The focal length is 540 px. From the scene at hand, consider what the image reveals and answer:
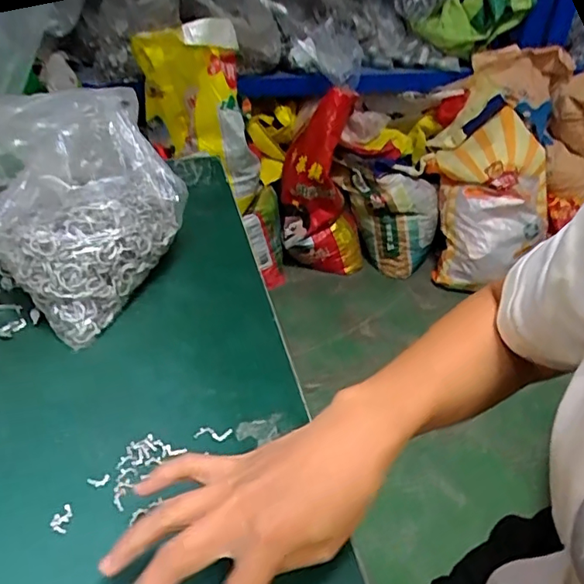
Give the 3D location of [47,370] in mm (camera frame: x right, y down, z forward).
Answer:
(-188, 60, 415)

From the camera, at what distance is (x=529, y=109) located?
1707 mm

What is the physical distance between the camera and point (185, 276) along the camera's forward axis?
1.666ft

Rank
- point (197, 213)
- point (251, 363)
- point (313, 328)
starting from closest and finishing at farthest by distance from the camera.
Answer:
point (251, 363) → point (197, 213) → point (313, 328)

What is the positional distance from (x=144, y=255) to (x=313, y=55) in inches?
52.42

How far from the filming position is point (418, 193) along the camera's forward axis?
5.663 feet

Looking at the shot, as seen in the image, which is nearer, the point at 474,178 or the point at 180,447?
the point at 180,447

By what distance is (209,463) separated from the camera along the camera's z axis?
0.30 metres

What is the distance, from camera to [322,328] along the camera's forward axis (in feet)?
5.11

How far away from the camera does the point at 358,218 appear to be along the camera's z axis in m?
1.78

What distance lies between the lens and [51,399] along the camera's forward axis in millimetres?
393

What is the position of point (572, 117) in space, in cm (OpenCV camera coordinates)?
(82.7, -51.4, 159.2)

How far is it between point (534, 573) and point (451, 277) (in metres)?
1.35

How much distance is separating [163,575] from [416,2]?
177.5 cm

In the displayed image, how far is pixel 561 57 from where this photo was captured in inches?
66.30

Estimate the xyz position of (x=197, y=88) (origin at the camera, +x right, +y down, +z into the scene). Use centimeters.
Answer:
(-26.3, -56.9, 151.3)

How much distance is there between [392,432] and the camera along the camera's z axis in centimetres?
30.2

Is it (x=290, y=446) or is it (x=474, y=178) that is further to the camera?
(x=474, y=178)

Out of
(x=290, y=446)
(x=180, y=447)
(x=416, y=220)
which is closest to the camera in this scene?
(x=290, y=446)

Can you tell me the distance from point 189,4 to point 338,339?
48.26 inches

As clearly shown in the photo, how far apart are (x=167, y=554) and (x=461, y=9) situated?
1.88m

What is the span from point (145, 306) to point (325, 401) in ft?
3.35

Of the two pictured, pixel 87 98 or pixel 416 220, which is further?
pixel 416 220
